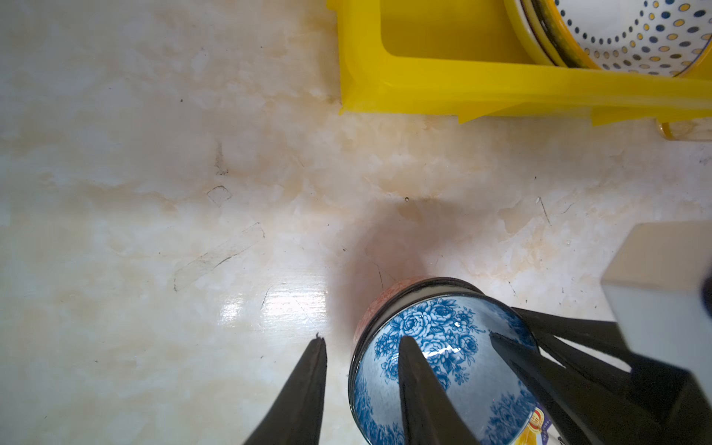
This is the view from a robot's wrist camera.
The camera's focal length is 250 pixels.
Horizontally, the blue floral bowl seen at 435,331 is offset from the gripper to the right.
The axial distance from the jaws to the blue floral bowl seen at 435,331 is 3.1 inches.
